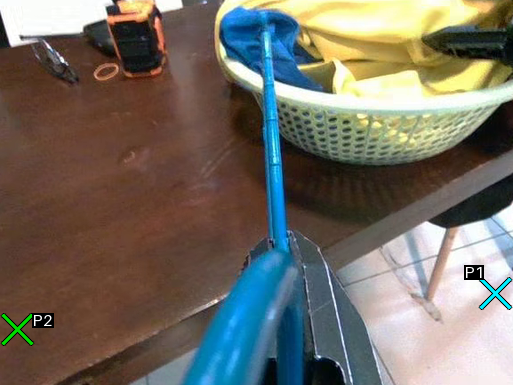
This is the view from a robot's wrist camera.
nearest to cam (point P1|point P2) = Point P2
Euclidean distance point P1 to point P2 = 99.6 cm
